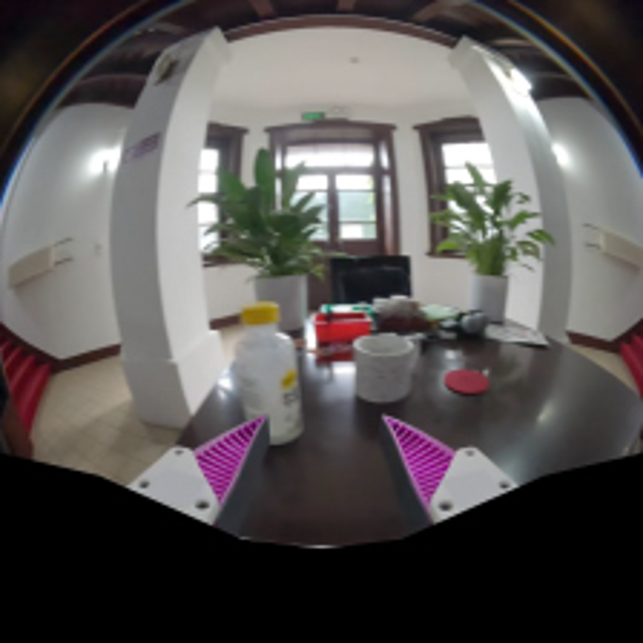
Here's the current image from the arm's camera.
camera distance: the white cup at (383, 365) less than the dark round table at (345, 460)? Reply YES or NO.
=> NO
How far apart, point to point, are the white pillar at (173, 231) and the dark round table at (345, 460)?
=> about 139.3cm
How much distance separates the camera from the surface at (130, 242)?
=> about 101.6cm
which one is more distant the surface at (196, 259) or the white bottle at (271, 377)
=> the surface at (196, 259)
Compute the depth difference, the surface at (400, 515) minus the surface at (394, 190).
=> about -299.1cm
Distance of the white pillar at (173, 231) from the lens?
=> about 114.4cm
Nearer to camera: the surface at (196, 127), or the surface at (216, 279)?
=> the surface at (196, 127)
